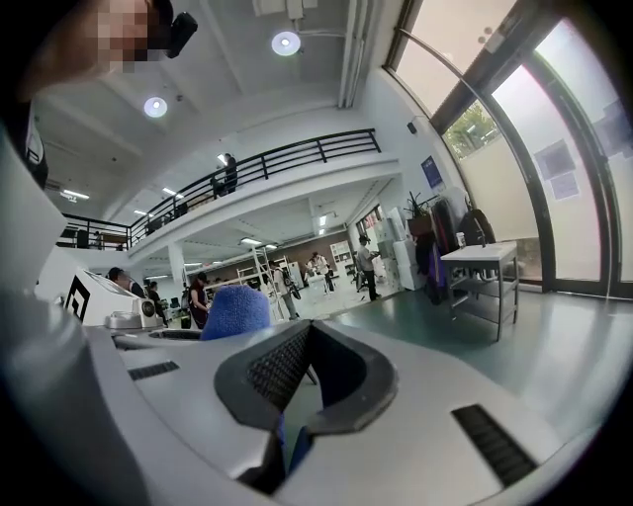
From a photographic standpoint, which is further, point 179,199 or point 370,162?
point 179,199

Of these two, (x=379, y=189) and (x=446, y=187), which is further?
(x=379, y=189)

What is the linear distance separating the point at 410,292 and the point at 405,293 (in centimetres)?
12.2

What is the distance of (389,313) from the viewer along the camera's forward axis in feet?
7.145

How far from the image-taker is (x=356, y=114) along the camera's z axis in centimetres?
298.1

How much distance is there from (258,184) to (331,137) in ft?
6.347

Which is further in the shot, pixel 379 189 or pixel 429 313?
pixel 379 189

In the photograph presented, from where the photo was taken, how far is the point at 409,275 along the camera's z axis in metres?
2.599

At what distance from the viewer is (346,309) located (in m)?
3.028

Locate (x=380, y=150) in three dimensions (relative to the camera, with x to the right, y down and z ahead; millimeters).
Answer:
(1504, -2240, 2865)

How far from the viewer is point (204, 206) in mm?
2621

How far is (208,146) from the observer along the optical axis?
3117 mm

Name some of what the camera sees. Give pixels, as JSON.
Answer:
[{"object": "cloth", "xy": [234, 310]}]

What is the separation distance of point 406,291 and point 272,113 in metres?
5.232

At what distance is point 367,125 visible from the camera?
2.926m

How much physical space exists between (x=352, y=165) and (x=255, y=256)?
2.510 m

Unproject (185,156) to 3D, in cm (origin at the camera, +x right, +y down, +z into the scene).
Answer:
(-365.5, -265.6, 306.7)

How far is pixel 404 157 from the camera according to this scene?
7.650 ft
